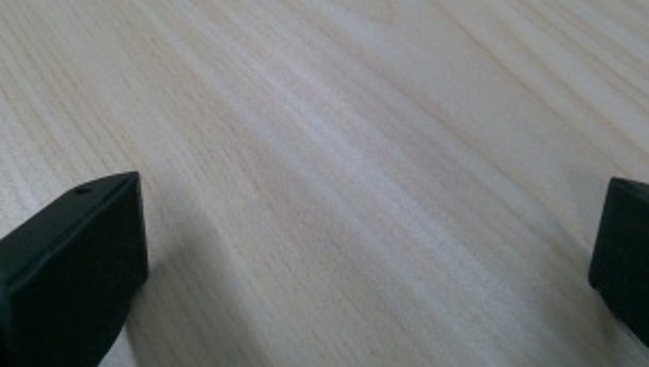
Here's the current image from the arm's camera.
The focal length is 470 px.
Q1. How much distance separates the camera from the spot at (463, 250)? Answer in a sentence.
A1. The distance between the lens and the spot at (463, 250) is 10.0 cm.

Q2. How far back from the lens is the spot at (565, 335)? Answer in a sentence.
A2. The image puts the spot at (565, 335) at a depth of 9.4 cm.

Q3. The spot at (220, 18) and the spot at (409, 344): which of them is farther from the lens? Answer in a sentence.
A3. Checking the spot at (220, 18) against the spot at (409, 344), the farther from the camera turns out to be the spot at (220, 18).

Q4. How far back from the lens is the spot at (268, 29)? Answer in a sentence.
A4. The camera is separated from the spot at (268, 29) by 12.5 cm.

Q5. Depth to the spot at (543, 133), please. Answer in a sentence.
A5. The spot at (543, 133) lies at roughly 11.2 cm from the camera.

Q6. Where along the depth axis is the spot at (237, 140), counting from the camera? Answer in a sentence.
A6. The distance between the camera and the spot at (237, 140) comes out to 11.1 cm.

